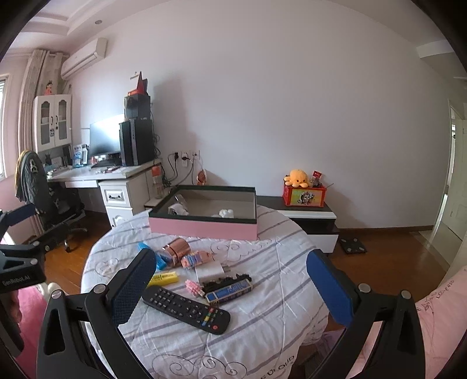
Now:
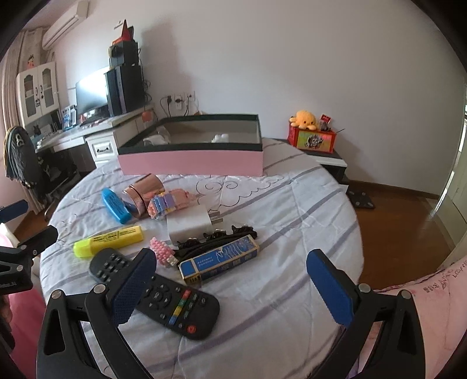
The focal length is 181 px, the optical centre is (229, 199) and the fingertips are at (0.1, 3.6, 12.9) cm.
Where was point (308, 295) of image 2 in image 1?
[281, 311]
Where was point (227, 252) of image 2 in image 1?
[234, 288]
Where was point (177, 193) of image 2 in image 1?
[202, 253]
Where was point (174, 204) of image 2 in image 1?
[201, 260]
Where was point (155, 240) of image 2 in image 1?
[190, 281]
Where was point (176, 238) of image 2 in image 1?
[202, 280]
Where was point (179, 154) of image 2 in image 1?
[197, 223]
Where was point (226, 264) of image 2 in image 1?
[233, 295]
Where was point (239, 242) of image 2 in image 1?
[240, 283]
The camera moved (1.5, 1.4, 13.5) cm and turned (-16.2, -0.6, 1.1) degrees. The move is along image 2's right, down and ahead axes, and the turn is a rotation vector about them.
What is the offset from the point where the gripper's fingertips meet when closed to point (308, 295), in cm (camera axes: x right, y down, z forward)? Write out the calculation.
Match in image 1: (281, 311)
Lens distortion: too large to triangulate
Depth: about 13.6 cm
Right of the camera: about 7.1 cm
Down from the camera: about 8.7 cm
Offset = (right, down, depth) - fingertips = (7.1, 8.7, 13.6) - (0.1, 3.6, 12.9) = (7.0, 5.1, 0.7) cm
Between the fingers? no
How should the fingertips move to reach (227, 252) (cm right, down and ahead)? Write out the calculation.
Match in image 1: (234, 288)
Lens distortion: too large to triangulate
Depth: about 16.8 cm
Right of the camera = (x - centre x) * depth / focal length = (227 - 229) * 16.8 / 181 = -0.2 cm
Down from the camera = (y - centre y) * depth / focal length = (252 - 199) * 16.8 / 181 = 4.9 cm
Offset = (right, down, depth) - fingertips = (-0.2, 4.9, 16.8) - (0.1, 3.6, 12.9) = (-0.3, 1.3, 3.9) cm
Between the fingers? no
